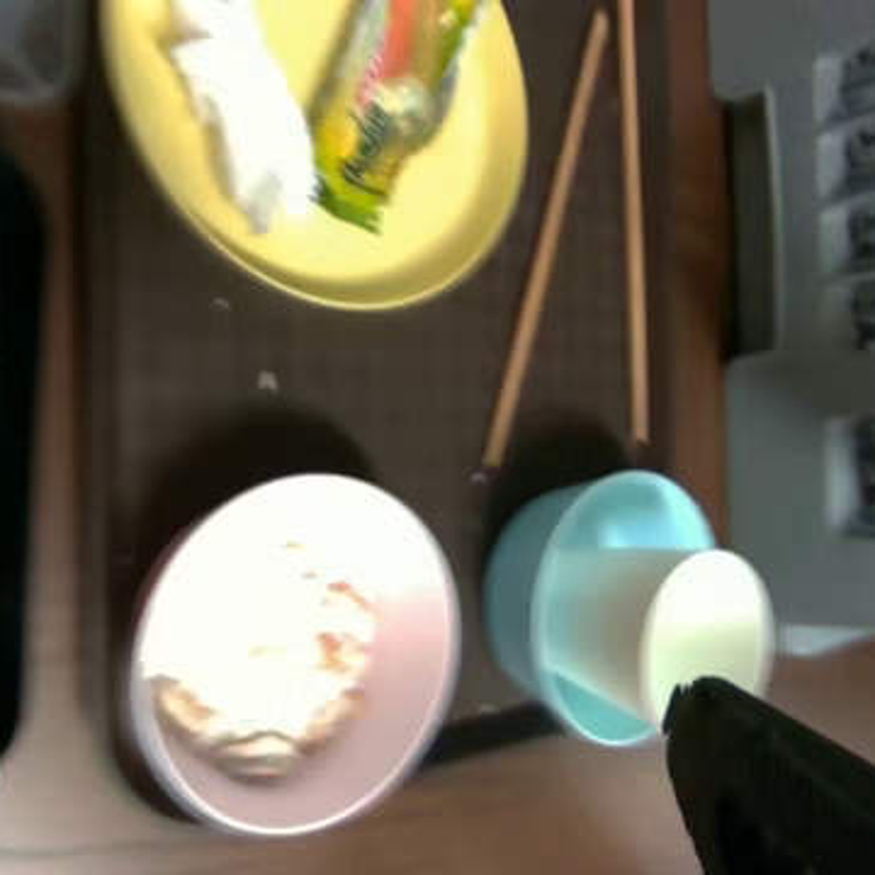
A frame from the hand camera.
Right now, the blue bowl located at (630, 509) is 0.30 meters from the gripper tips.
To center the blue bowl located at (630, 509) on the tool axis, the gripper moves 0.14 meters to the right and 0.11 meters down.
